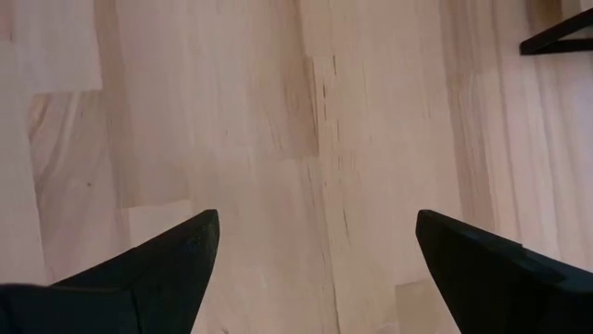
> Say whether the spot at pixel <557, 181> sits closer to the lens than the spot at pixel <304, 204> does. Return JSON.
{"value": false}
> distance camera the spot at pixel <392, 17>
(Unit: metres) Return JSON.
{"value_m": 0.232}
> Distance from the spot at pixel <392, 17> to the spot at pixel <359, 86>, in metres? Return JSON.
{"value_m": 0.063}
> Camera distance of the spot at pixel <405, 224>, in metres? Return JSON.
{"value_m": 0.229}
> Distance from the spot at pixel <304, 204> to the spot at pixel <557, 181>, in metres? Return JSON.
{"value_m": 0.222}
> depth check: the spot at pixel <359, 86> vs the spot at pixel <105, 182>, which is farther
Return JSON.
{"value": "spot at pixel <359, 86>"}
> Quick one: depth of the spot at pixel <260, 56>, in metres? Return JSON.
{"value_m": 0.213}
